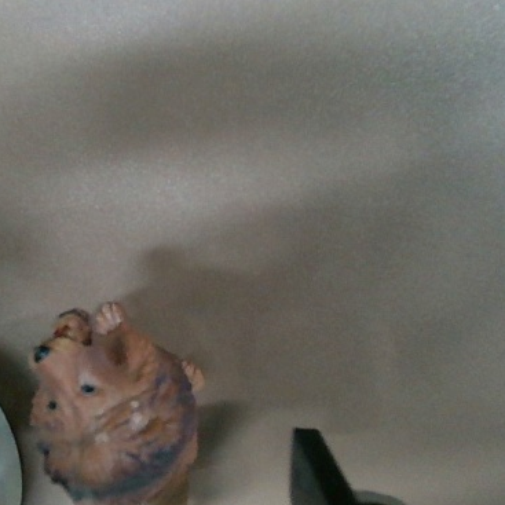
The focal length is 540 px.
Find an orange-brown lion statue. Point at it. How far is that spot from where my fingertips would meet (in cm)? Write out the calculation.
Where the fingertips would meet: at (141, 460), depth: about 16.4 cm
Orange-brown lion statue: at (116, 406), depth: about 10.4 cm
Ahead = object depth - fingertip depth = 10.4 - 16.4 = -6.0 cm
Right of the fingertips: about -0.1 cm
Down from the fingertips: about -3.4 cm
Total distance = sqrt(ahead^2 + right^2 + down^2) = sqrt((-6.0)^2 + (-0.1)^2 + (-3.4)^2) = 6.9 cm
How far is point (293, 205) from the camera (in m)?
0.156
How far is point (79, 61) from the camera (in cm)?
15.2
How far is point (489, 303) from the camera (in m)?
0.158
